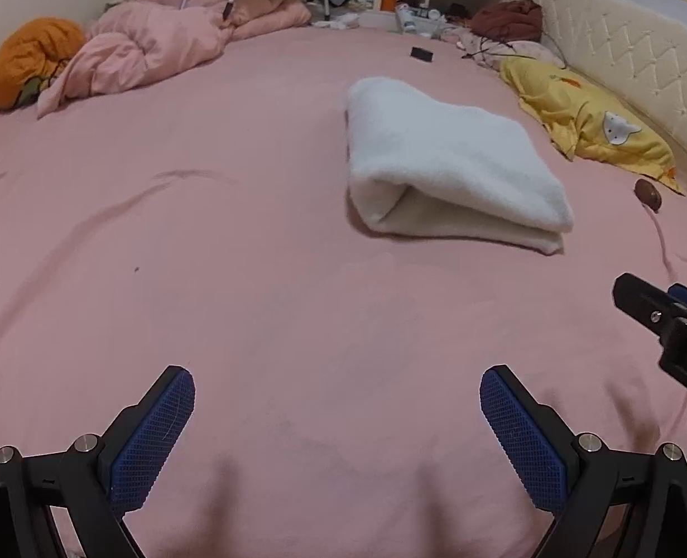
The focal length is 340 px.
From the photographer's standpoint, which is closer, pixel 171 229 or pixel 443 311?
pixel 443 311

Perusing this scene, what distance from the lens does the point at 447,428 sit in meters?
0.187

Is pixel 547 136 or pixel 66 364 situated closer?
pixel 66 364

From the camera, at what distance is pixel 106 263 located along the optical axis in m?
0.247

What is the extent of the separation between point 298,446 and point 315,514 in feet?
0.135

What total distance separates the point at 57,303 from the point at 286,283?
0.650 feet

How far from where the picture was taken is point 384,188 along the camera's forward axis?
27.7 cm

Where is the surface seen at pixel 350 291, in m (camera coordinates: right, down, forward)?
(0.005, 0.009, 0.255)

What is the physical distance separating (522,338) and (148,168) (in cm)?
42.3

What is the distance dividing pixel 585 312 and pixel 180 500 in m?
0.342

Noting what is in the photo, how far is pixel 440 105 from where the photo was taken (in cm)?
40.8

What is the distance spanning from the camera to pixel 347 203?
1.084ft

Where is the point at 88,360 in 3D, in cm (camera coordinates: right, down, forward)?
(-17.6, 5.8, 18.6)

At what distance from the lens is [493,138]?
34.4 centimetres

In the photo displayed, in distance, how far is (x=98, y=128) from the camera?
41.9 centimetres

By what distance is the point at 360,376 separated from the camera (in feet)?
0.684

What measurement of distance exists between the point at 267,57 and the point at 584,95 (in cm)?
75.8

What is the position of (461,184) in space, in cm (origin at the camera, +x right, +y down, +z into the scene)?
(10.0, -7.9, 27.0)

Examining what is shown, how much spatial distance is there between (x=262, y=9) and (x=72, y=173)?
3.385 feet

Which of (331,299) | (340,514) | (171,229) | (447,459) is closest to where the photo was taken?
(340,514)

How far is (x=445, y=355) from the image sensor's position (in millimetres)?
223

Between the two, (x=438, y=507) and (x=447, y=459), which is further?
(x=447, y=459)

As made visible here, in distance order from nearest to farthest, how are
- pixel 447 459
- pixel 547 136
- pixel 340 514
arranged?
pixel 340 514 < pixel 447 459 < pixel 547 136
